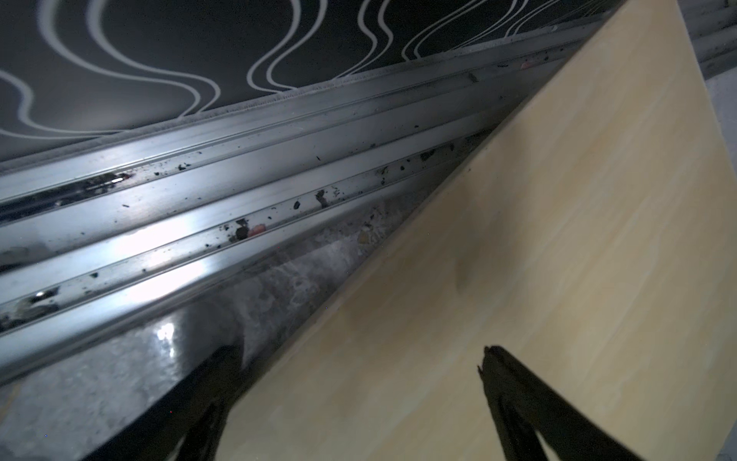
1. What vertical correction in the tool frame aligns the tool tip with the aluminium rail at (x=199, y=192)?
4.3 centimeters up
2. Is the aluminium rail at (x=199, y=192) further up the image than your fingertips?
Yes
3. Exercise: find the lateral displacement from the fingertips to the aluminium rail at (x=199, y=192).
7.7 centimeters to the left
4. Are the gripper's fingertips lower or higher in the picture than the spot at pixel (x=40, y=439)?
Higher
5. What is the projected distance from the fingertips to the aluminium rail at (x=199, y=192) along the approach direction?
Roughly 5.0 centimeters
